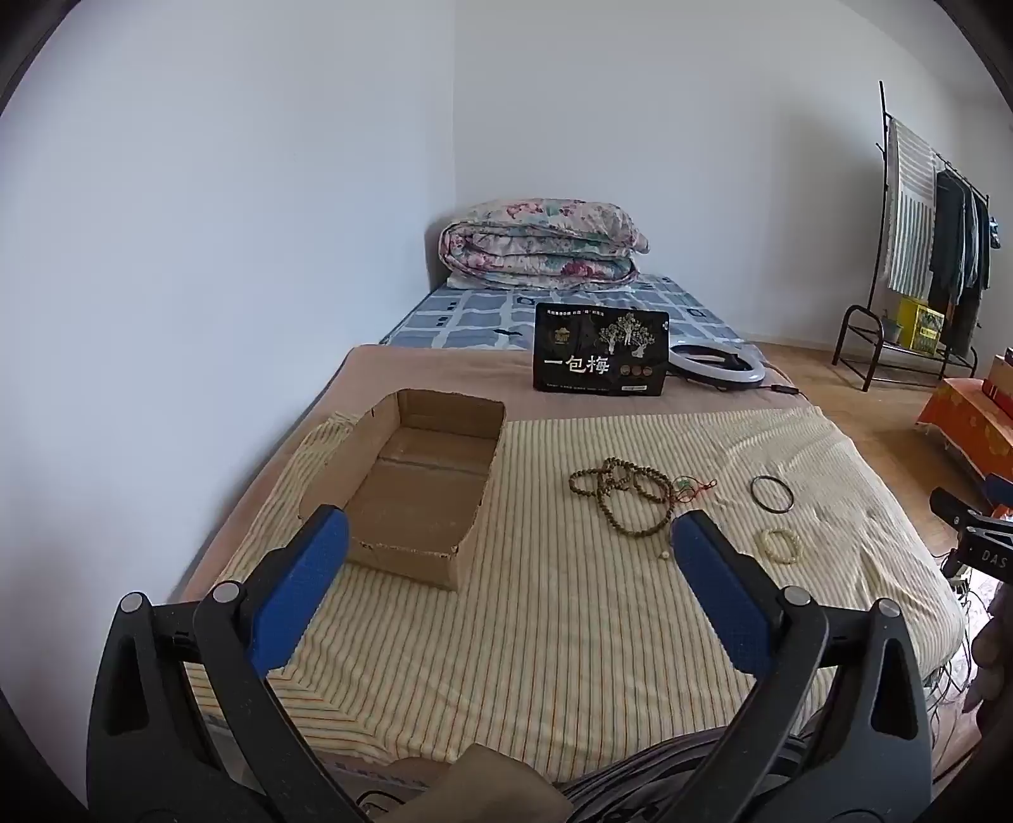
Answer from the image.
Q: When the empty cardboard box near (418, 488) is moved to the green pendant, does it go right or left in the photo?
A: Right.
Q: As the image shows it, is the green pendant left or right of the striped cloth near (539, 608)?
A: Right.
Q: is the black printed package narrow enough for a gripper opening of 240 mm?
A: Yep.
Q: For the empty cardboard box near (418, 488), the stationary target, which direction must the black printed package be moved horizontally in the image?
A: Left.
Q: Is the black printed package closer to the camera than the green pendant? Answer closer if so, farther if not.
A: Farther.
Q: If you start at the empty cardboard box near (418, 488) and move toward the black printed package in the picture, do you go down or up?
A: Up.
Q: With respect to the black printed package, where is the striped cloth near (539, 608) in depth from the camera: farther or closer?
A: Closer.
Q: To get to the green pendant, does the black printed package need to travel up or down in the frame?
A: Down.
